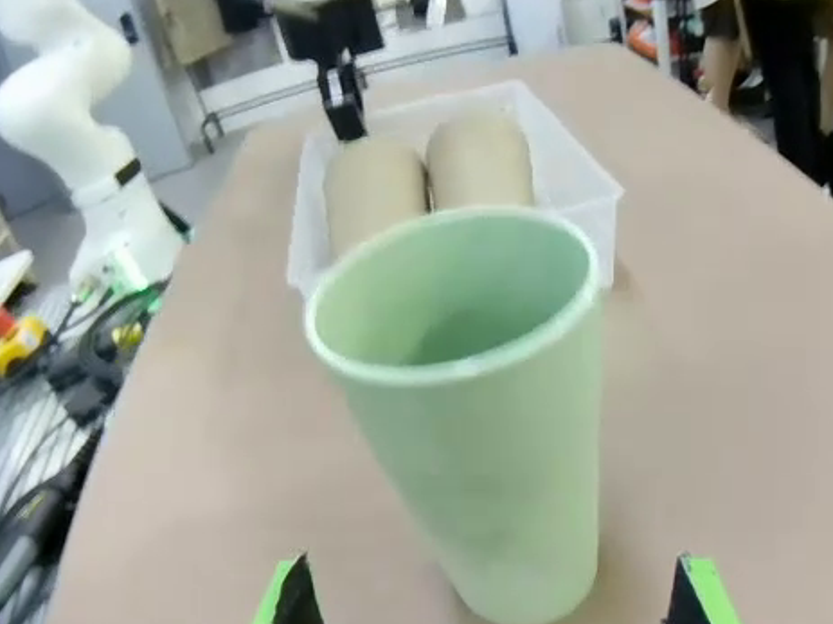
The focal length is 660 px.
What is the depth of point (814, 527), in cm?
27.0
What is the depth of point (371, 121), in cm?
57.8
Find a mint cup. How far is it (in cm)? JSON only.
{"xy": [456, 328], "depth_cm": 23.2}
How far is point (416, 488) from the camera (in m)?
0.193
